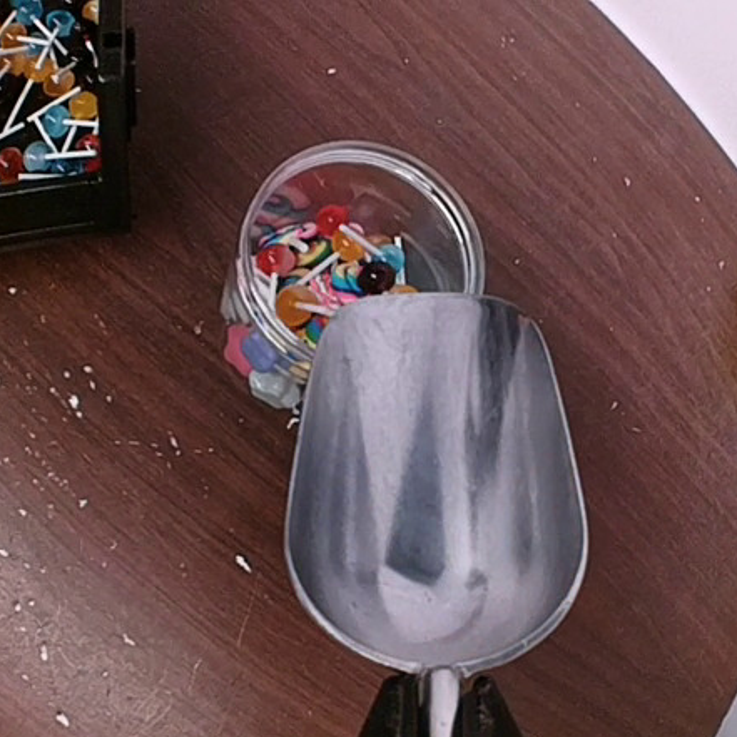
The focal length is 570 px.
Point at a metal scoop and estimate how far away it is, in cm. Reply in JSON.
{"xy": [435, 520], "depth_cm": 11.6}
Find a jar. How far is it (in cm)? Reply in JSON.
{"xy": [395, 198], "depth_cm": 21.4}
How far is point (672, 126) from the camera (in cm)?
43.0
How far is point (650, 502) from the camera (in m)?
0.344
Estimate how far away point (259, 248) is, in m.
0.213
